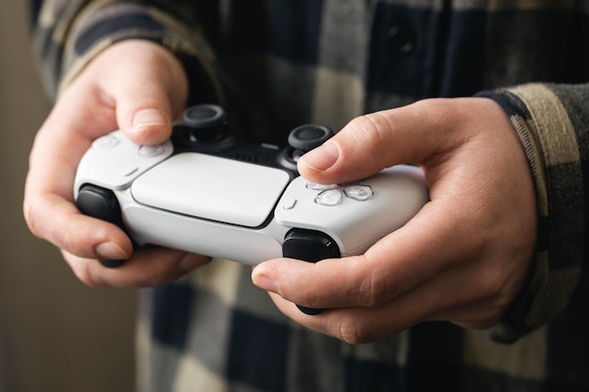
Input: Sanity check: how long is the white game controller really?
A) 24.5 centimeters
B) 14.8 centimeters
Output: B
